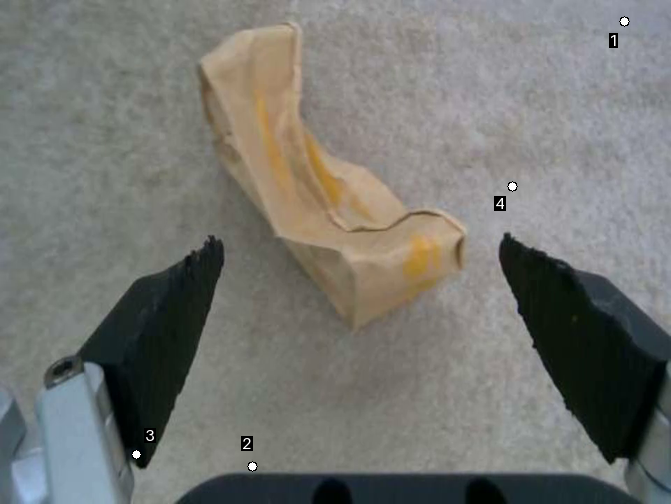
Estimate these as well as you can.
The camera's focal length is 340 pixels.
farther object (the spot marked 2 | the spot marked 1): spot marked 1
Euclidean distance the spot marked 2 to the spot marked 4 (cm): 26.0
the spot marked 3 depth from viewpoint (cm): 7.5
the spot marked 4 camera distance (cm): 29.2
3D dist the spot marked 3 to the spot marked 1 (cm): 57.3
